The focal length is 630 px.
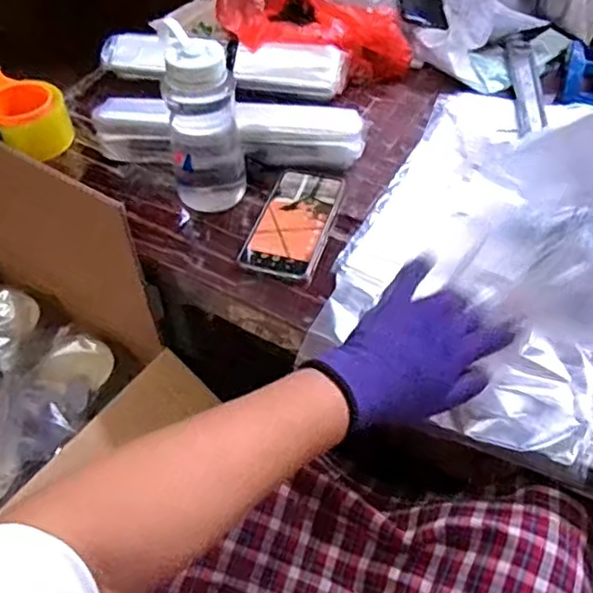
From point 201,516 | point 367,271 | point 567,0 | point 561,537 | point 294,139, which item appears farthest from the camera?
point 567,0

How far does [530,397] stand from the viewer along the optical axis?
0.55m

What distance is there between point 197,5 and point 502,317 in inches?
30.46

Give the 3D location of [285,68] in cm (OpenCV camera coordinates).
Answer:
(-1.4, -30.0, 82.8)

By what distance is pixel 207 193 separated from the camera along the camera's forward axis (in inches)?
28.83

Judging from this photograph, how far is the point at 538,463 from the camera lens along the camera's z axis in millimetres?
534

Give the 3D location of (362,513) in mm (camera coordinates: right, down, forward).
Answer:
(60, 197, 569)

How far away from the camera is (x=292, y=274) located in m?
0.65

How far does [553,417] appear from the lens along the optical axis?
540mm

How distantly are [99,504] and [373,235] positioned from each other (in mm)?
436

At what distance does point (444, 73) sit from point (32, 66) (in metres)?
0.72

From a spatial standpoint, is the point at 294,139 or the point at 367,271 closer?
the point at 367,271

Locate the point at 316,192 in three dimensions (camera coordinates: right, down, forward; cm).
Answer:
(2.3, -12.1, 73.2)

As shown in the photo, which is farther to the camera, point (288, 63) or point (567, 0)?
point (567, 0)

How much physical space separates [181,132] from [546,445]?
0.47 metres

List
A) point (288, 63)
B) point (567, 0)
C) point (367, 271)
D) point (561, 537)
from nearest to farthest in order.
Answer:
point (561, 537) < point (367, 271) < point (288, 63) < point (567, 0)

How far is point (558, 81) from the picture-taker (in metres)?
0.92

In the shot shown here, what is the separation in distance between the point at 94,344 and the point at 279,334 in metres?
0.28

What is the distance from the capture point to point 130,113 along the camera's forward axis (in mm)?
756

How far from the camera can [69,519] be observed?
33.4 cm

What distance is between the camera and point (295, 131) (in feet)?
2.39

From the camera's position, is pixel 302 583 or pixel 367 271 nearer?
pixel 302 583

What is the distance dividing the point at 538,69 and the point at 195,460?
0.79 meters
